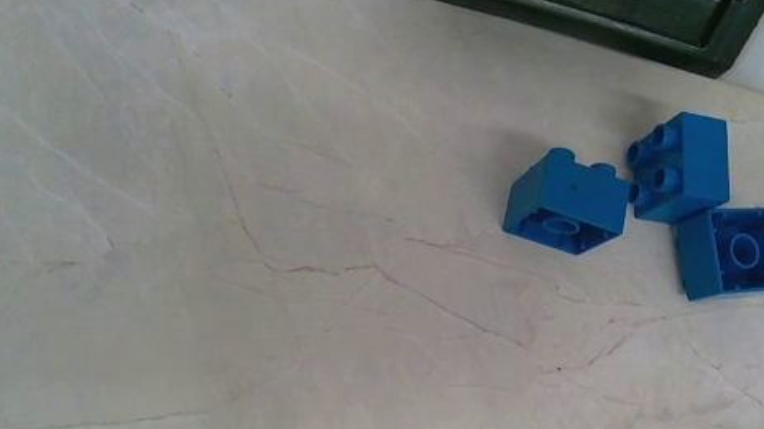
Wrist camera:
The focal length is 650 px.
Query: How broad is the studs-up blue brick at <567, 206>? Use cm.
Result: 4.0 centimetres, roughly.
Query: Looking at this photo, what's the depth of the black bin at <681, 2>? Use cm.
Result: Around 22.2 centimetres.
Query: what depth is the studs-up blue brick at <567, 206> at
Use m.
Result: Close to 0.209 metres.
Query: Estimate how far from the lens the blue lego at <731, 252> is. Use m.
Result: 0.236 metres.
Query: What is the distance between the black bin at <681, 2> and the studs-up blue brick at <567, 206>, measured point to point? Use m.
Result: roughly 0.085 metres
